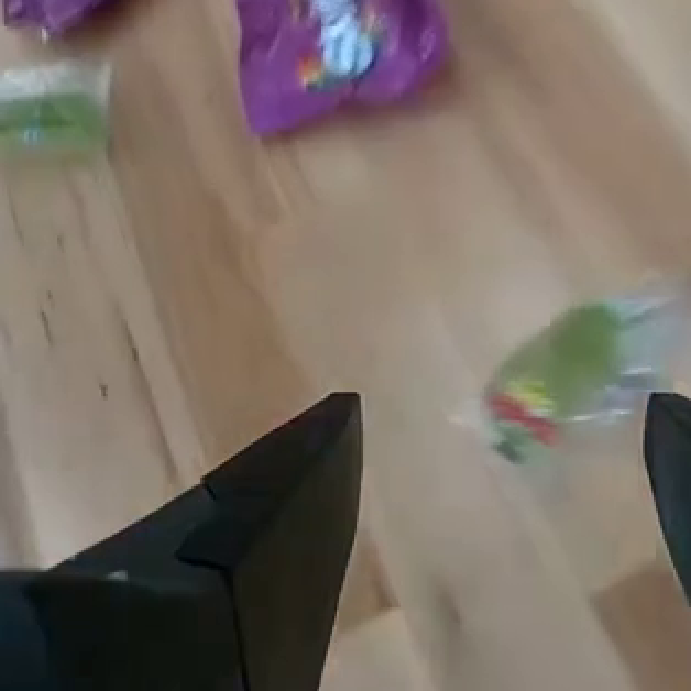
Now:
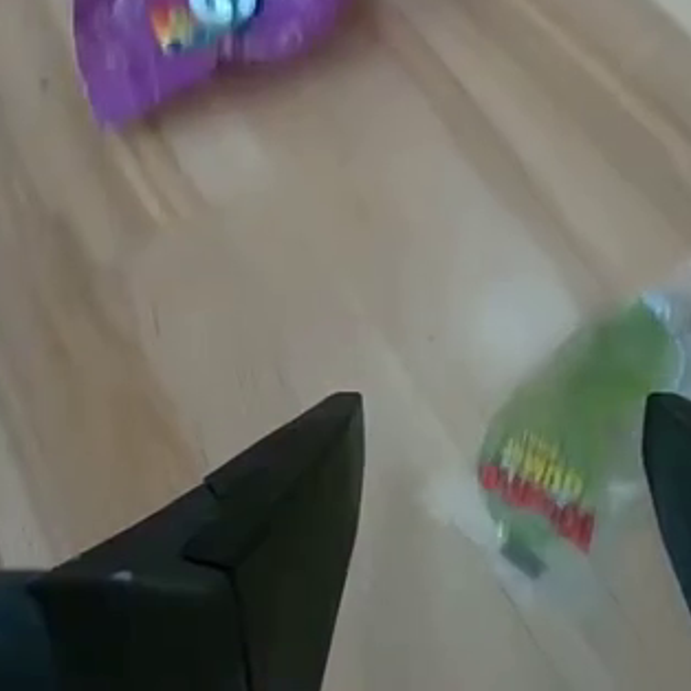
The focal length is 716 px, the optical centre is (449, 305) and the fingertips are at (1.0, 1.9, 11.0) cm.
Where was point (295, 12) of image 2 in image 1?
[399, 71]
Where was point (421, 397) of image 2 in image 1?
[455, 346]
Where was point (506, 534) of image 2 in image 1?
[501, 435]
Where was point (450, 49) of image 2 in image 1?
[501, 104]
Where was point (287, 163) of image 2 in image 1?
[381, 178]
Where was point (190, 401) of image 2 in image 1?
[297, 334]
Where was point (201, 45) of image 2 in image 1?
[329, 87]
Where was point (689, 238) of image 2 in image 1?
[649, 257]
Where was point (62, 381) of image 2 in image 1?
[210, 312]
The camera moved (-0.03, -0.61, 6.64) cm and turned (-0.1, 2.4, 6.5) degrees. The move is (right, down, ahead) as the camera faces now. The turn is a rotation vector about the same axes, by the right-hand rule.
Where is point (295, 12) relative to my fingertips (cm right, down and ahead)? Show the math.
Same point in image 1: (399, 71)
Lens distortion: small
Corrected for the turn = (399, 71) rotated by (0.1, -2.4, -6.5) degrees = (342, 77)
Disparity in y = 77 − 12 = 65 px
Pixels from centre = 77 − 305 = -228 px
Depth = (focal length × move down − pixels from centre × move ahead) / disparity = (716 × (-0.61) − (-228) × 6.64) / 65 = (-436.76 − (-1513.92)) / 65 = 1077.16 / 65 = 16.6 cm
Right of the camera = (x − centre x) × depth / focal length = (295 − 449) × 16.6 / 716 = -3.6 cm
Down from the camera = (y − centre y) × depth / focal length = (12 − 305) × 16.6 / 716 = -6.8 cm
From the fingertips = (right, down, depth) − fingertips = (-3.6, -6.8, 16.6) − (1.0, 1.9, 11.0) = (-4.6, -8.7, 5.6) cm
Between the fingers? no
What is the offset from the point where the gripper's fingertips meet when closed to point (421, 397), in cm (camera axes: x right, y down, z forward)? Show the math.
Same point in image 1: (455, 346)
Lens distortion: small
Corrected for the turn = (455, 346) rotated by (0.1, -2.4, -6.5) degrees = (430, 346)
Disparity in y = 346 − 397 = -51 px
Pixels from centre = 346 − 305 = 41 px
Depth = (focal length × move down − pixels from centre × move ahead) / disparity = (716 × (-0.61) − 41 × 6.64) / (-51) = (-436.76 − 272.24) / (-51) = -709 / (-51) = 13.9 cm
Right of the camera = (x − centre x) × depth / focal length = (421 − 449) × 13.9 / 716 = -0.5 cm
Down from the camera = (y − centre y) × depth / focal length = (397 − 305) × 13.9 / 716 = 1.8 cm
From the fingertips = (right, down, depth) − fingertips = (-0.5, 1.8, 13.9) − (1.0, 1.9, 11.0) = (-1.5, -0.1, 2.9) cm
Between the fingers? no
